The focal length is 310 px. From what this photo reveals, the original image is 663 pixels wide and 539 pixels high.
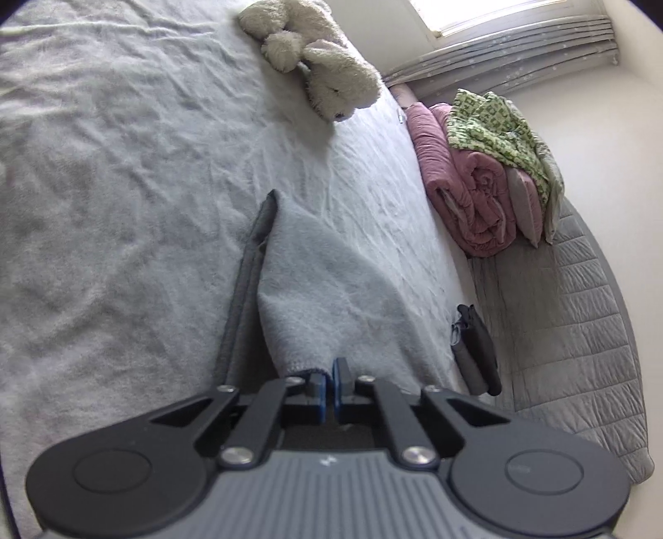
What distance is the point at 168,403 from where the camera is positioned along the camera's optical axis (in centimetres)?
14.4

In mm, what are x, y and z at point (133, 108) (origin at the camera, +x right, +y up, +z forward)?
(-140, 132, 161)

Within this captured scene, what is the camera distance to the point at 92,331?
11.9 centimetres

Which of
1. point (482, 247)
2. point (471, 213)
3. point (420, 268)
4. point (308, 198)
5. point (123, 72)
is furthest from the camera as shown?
point (482, 247)

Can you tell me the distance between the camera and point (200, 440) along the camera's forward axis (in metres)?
0.065

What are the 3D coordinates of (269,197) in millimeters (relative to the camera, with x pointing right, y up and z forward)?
(-51, 84, 261)

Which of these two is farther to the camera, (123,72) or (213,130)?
(213,130)

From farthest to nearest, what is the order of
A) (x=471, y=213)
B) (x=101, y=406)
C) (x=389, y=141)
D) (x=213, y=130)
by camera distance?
(x=471, y=213) > (x=389, y=141) > (x=213, y=130) > (x=101, y=406)

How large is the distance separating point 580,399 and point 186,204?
1.211 metres

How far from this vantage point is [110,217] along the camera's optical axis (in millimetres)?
140

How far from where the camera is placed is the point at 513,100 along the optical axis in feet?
5.922

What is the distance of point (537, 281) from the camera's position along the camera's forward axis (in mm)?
1066

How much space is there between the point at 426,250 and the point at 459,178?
0.466 meters

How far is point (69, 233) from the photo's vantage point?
0.116m

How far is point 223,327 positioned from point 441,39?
2.587 metres

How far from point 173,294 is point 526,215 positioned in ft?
4.076

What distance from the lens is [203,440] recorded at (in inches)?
2.59

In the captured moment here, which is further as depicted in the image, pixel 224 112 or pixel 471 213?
pixel 471 213

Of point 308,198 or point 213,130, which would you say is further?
point 308,198

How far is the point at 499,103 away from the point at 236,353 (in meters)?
1.383

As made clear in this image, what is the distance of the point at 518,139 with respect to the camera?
3.092ft

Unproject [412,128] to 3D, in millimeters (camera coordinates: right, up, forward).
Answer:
(359, 694, 1152)

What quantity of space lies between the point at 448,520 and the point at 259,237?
0.734 ft
